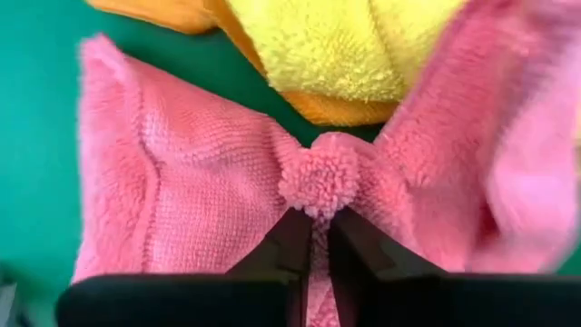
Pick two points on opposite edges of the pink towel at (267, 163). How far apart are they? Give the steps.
Actual size ≈ 17.9 cm
Edge pixels: (81, 163), (574, 163)
Apparent size = 574 − 81 = 493 px
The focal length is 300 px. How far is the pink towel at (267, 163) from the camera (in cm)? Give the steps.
Depth = focal length × actual size / apparent size = 300 × 17.9 / 493 = 10.9 cm
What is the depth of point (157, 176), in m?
0.12
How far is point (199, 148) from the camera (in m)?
0.11
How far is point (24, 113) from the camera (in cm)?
13.1
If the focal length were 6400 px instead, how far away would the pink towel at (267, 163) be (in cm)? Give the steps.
Depth = focal length × actual size / apparent size = 6400 × 17.9 / 493 = 232.4 cm
